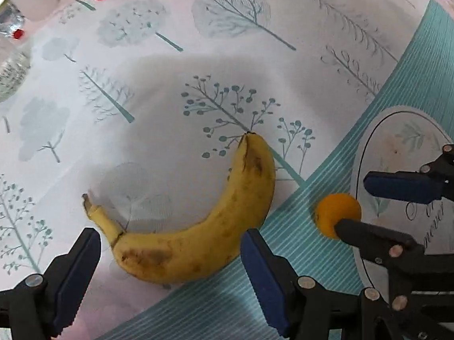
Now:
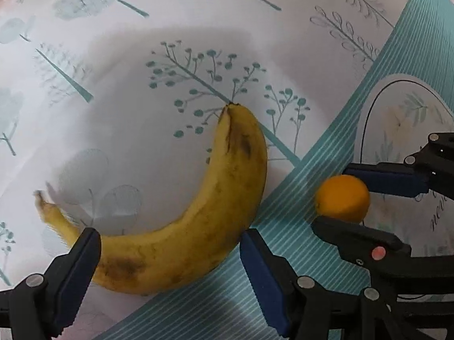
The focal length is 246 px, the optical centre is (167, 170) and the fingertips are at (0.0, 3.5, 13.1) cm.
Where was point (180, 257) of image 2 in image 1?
[201, 251]
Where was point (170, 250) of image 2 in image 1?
[194, 244]
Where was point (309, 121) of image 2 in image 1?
[314, 148]
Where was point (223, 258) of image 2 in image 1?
[236, 254]
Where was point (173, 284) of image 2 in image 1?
[194, 273]
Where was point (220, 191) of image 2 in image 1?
[236, 199]
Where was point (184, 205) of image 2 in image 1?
[207, 211]
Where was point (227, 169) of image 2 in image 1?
[242, 183]
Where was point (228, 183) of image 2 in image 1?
[242, 194]
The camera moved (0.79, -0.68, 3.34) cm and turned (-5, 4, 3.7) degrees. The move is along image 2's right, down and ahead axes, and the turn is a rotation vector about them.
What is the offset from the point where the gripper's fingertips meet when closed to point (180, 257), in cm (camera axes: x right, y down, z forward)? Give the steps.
In image 1: (201, 251)
Lens distortion: small
Without the rotation = (201, 251) rotated by (5, -4, -3.7) degrees = (187, 226)
Parallax in y = 226 - 257 = -31 px
Pixels from centre = 226 - 170 = 56 px
Depth = (focal length * move down - pixels from centre * move ahead) / parallax = (246 * (-0.68) - 56 * 3.34) / (-31) = (-167.28 - 187.04) / (-31) = -354.32 / (-31) = 11.4 cm
Right of the camera ~ 0.6 cm
Down from the camera ~ 4.3 cm
Offset = (right, down, depth) - fingertips = (0.6, 4.3, 11.4) - (0.0, 3.5, 13.1) = (0.6, 0.8, -1.7) cm
Between the fingers? yes
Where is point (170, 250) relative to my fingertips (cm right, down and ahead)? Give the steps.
In image 1: (194, 244)
Lens distortion: small
Without the rotation = (194, 244) rotated by (5, -4, -3.7) degrees = (180, 220)
Parallax in y = 220 - 250 = -30 px
Pixels from centre = 220 - 170 = 50 px
Depth = (focal length * move down - pixels from centre * move ahead) / parallax = (246 * (-0.68) - 50 * 3.34) / (-30) = (-167.28 - 167) / (-30) = -334.28 / (-30) = 11.1 cm
Right of the camera ~ 0.1 cm
Down from the camera ~ 3.8 cm
Offset = (right, down, depth) - fingertips = (0.1, 3.8, 11.1) - (0.0, 3.5, 13.1) = (0.1, 0.3, -2.0) cm
Between the fingers? yes
